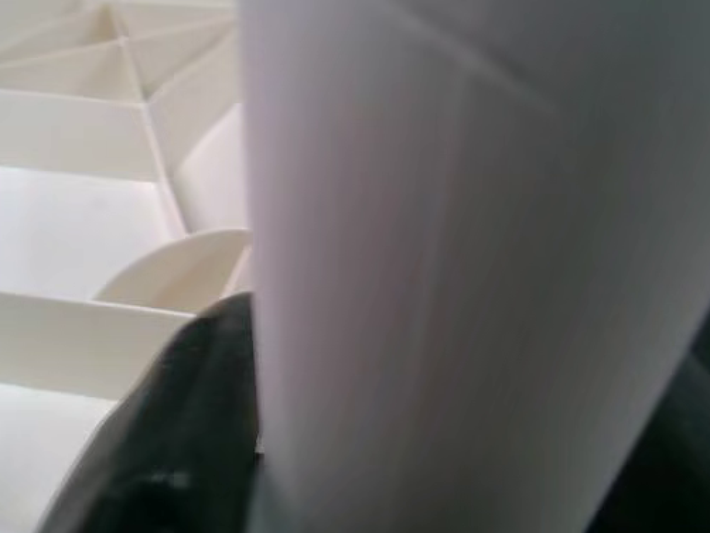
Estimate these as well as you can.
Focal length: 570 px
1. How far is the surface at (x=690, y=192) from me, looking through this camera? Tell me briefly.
About 0.048 metres from the camera.
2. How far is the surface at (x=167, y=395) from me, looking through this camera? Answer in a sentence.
It's about 0.062 metres away.
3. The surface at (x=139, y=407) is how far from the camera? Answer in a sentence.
It's 0.061 metres away.
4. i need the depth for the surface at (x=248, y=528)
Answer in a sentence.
Its depth is about 0.064 metres.
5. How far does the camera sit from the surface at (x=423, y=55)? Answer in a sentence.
I'd estimate 0.042 metres.
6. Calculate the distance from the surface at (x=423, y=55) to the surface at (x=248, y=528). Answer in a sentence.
I get 0.053 metres.
